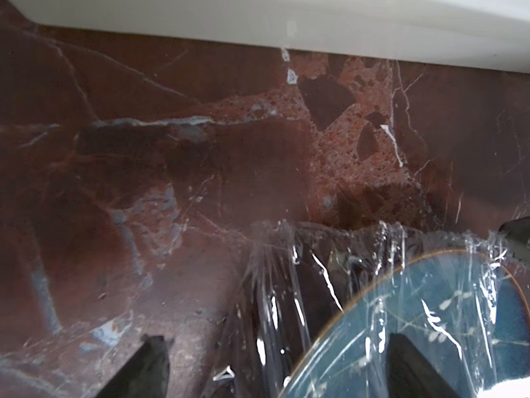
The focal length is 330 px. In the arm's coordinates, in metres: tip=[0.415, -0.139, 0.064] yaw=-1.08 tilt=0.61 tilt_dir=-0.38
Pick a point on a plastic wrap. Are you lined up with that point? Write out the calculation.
Plastic wrap: pixel (295, 392)
Going straight down, the gripper lands at: (220, 281)
Gap right in the image ≈ 0.024 m
Gap up in the image ≈ -0.040 m
Image right, in the arm's axes = (cos(yaw), sin(yaw)) = (cos(-1.08), sin(-1.08)) = (0.471, -0.882)
Image up, in the arm's axes = (-sin(yaw), cos(yaw)) = (0.882, 0.471)
Move = gap right * image right + gap up * image up = 0.024 * (0.471, -0.882) + (-0.040) * (0.882, 0.471) = (-0.024, -0.040) m
Goal = tip + move = (0.415, -0.139) + (-0.024, -0.040) = (0.391, -0.179) m
Length of the move = sqrt((-0.024)^2 + (-0.040)^2) = 0.047 m
Lined up (within 0.02 m)? 0.047 >= 0.02, so no
